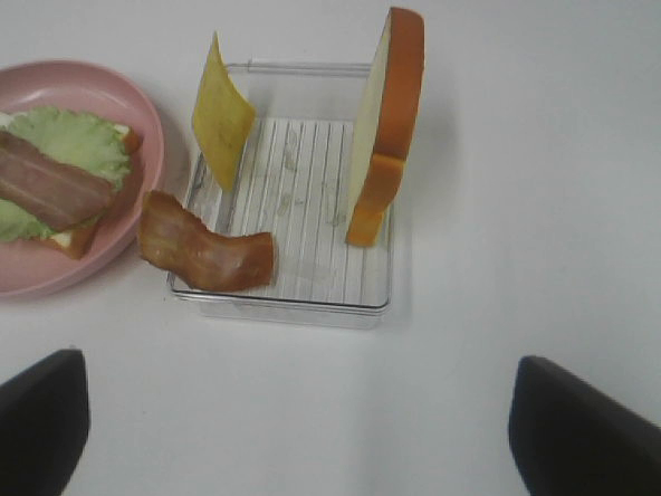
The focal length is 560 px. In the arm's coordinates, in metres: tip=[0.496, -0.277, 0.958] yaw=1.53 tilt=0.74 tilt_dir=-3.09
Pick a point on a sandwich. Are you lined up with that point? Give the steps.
Sandwich: pixel (37, 173)
Going straight down, the gripper lands at: (329, 441)
Gap right in the picture ~ -0.199 m
Gap up in the picture ~ 0.178 m
Picture right, in the arm's axes = (cos(yaw), sin(yaw)) = (cos(1.53), sin(1.53)) = (0.041, 0.999)
Picture up, in the arm's axes = (-sin(yaw), cos(yaw)) = (-0.999, 0.041)
Move = gap right * picture right + gap up * picture up = -0.199 * (0.041, 0.999) + 0.178 * (-0.999, 0.041) = (-0.186, -0.192) m
New position = tip + move = (0.496, -0.277) + (-0.186, -0.192) = (0.310, -0.469) m
Length of the move = sqrt((-0.186)**2 + (-0.192)**2) = 0.267 m
Lined up (within 0.02 m)? 0.267 >= 0.02, so no
